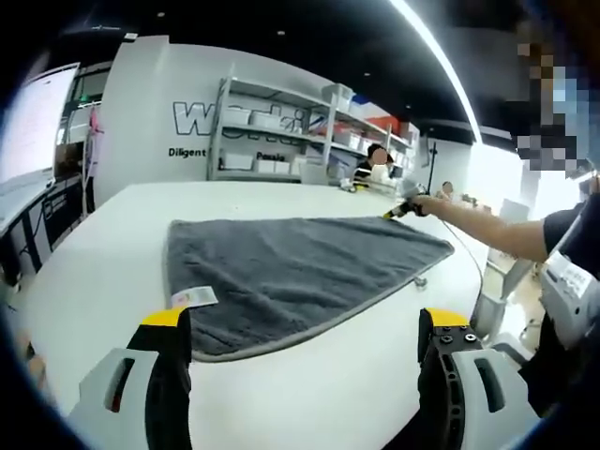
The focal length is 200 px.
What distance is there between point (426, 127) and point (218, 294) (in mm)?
6531

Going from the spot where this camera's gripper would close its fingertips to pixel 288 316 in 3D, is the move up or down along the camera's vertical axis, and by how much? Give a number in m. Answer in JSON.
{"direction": "down", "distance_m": 0.043}

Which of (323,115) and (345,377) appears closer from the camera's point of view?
(345,377)

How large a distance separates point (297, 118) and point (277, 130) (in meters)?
0.904

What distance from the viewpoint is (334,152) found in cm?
358.2

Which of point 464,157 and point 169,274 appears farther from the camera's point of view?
point 464,157

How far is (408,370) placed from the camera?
0.132 m

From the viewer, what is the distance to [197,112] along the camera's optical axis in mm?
2055

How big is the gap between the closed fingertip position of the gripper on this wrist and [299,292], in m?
0.112

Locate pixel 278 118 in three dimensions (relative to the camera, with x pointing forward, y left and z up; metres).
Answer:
(2.462, 0.345, 1.492)

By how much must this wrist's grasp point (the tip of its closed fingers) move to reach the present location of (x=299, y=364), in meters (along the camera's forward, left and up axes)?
(0.017, 0.001, -0.068)

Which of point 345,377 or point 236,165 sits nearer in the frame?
point 345,377

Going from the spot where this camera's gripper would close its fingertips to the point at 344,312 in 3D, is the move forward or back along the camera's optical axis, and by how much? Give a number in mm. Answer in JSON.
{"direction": "forward", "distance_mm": 86}

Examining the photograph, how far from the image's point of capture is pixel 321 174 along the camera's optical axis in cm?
212.3

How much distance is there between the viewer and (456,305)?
231 mm

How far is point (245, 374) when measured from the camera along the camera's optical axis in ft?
0.395

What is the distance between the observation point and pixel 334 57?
2.283 m

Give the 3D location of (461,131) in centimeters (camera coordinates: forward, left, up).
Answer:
(386.3, -453.9, 270.9)

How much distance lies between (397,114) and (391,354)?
5.701 metres

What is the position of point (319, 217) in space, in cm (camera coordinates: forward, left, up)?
(59.1, -4.6, 2.7)

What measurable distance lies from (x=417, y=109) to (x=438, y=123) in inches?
40.06

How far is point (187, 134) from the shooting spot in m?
2.092

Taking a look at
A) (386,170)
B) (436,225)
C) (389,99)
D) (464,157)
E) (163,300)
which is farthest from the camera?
(464,157)

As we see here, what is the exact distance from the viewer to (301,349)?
15.7cm

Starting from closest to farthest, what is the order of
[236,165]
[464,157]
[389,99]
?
1. [236,165]
2. [389,99]
3. [464,157]

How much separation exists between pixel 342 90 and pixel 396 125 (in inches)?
116.18

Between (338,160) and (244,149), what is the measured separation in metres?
1.887
